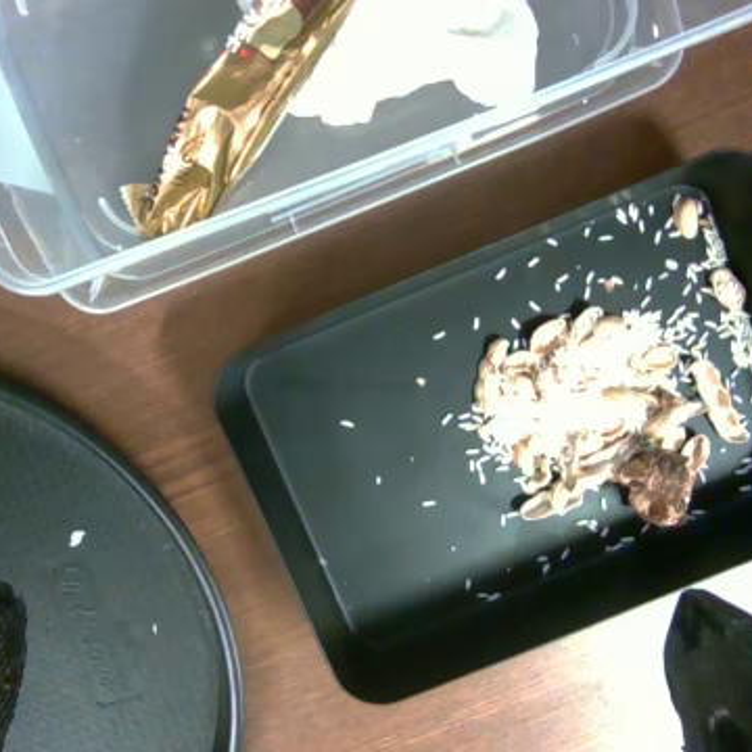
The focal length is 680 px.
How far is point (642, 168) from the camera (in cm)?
33.3
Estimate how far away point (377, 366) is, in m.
0.343
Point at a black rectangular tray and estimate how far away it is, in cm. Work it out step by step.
Pixel: (441, 583)
Endpoints: (478, 250), (627, 609)
Apparent size = sqrt((627 - 478)^2 + (609 - 250)^2) = 389 px
True size ≈ 18.9 cm
Distance = focal length * true size / apparent size = 680 * 18.9 / 389 = 33.0 cm
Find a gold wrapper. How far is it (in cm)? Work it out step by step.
Pixel: (243, 95)
Endpoints: (200, 83), (270, 133)
Apparent size = sqrt((270 - 200)^2 + (133 - 83)^2) = 86 px
True size ≈ 3.6 cm
Distance = focal length * true size / apparent size = 680 * 3.6 / 86 = 28.5 cm
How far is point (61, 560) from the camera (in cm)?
35.2
